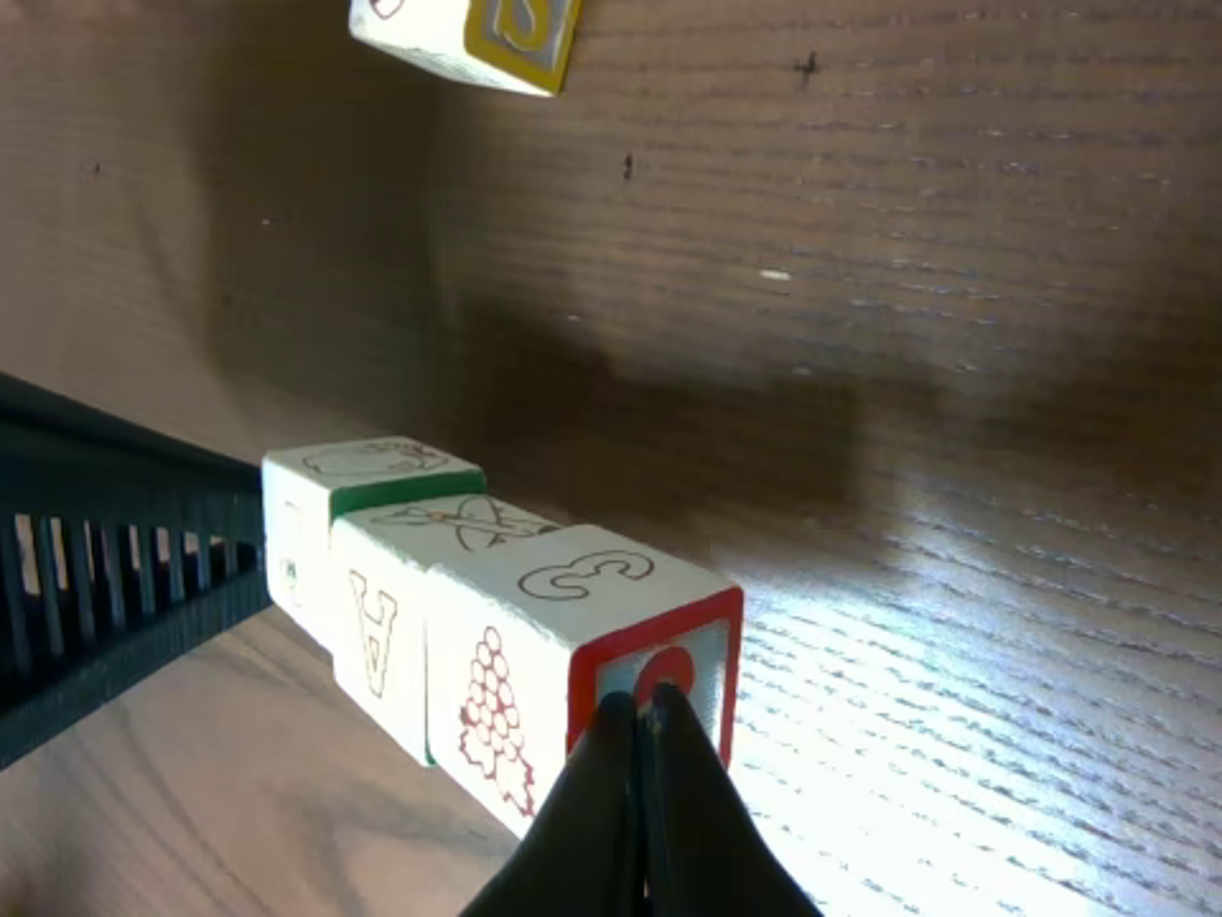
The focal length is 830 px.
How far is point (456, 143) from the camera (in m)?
0.182
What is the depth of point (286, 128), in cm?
21.2
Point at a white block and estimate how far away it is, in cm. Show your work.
Location: (332, 480)
Edges: (268, 580), (408, 439)
Apparent size = √((408 − 268)² + (580 − 439)²) = 199 px
Real size ≈ 3.5 cm
Distance = focal length × real size ÷ apparent size = 830 × 3.5 ÷ 199 = 14.6 cm
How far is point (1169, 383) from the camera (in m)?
0.116
